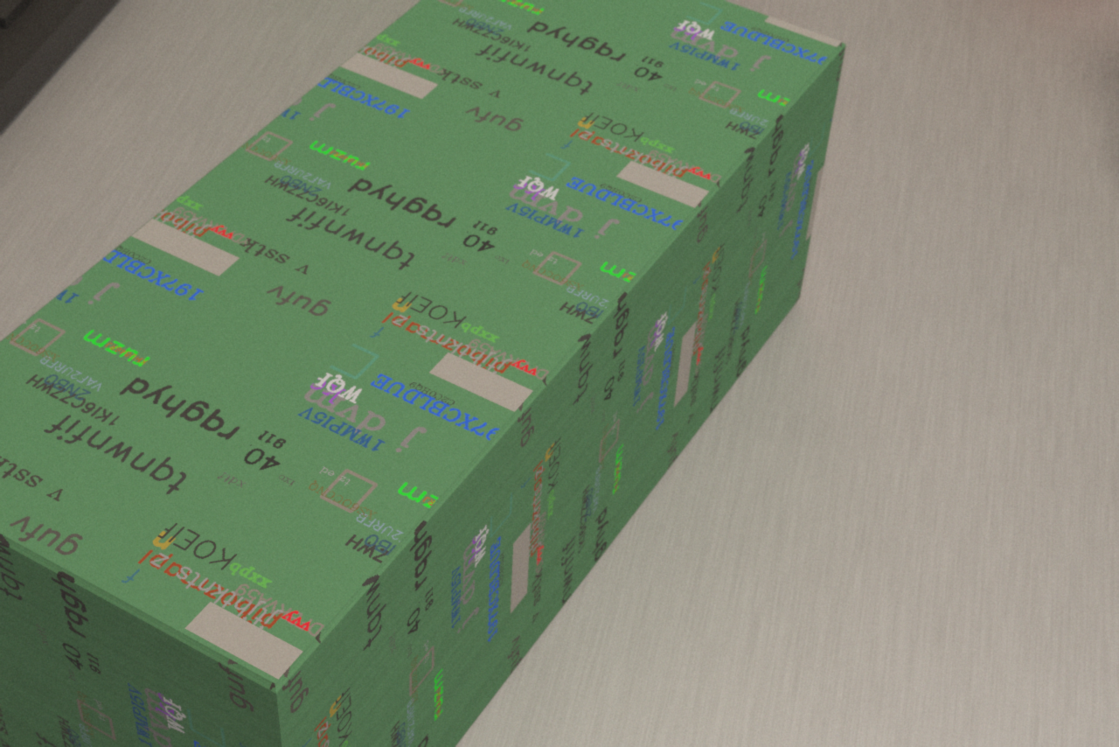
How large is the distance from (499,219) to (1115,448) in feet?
0.483

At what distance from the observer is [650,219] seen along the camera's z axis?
1.050 ft

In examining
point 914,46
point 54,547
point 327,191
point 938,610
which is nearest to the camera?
point 54,547

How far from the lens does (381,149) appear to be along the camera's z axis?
0.331m

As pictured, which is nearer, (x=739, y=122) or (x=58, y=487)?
(x=58, y=487)

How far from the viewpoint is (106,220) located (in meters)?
0.419

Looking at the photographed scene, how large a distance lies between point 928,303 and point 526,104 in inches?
4.64

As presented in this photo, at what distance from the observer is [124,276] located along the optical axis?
0.303m

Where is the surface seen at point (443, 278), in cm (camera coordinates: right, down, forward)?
(-1.9, -1.6, 30.6)

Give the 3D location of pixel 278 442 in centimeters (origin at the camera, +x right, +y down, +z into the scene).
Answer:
(-4.3, 1.0, 27.8)

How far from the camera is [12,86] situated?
0.438m

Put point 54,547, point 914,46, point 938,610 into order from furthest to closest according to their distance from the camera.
point 914,46, point 938,610, point 54,547

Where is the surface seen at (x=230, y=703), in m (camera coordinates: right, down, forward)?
(-0.046, 0.046, 0.254)

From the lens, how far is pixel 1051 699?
13.18 inches

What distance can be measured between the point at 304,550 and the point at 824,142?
0.164 metres

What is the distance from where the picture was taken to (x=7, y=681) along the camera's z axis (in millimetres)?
291

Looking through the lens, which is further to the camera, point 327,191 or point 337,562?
point 327,191

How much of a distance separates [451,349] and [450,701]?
0.061 metres

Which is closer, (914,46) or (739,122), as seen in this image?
(739,122)

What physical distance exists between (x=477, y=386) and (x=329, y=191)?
55 mm

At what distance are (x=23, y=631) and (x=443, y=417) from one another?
0.071 meters

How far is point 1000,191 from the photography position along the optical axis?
443 millimetres

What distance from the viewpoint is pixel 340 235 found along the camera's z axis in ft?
1.026
